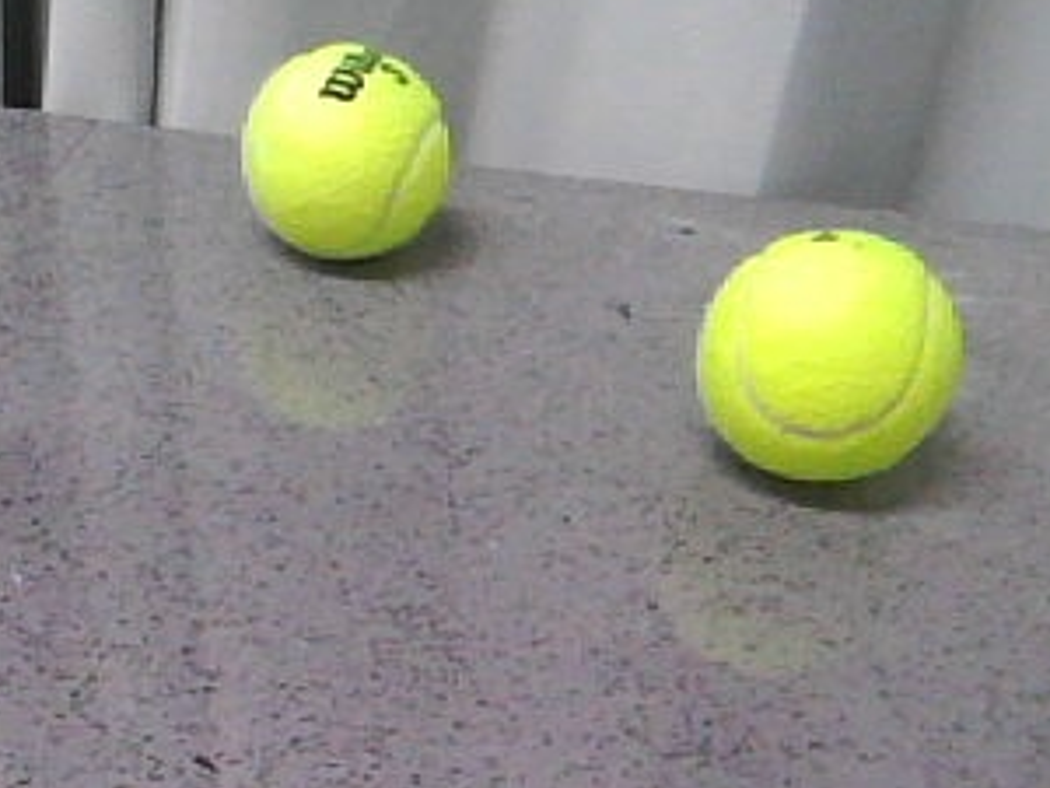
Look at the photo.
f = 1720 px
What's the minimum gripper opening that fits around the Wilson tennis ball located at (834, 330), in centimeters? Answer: about 7 centimeters
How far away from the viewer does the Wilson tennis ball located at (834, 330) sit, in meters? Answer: about 0.44 meters
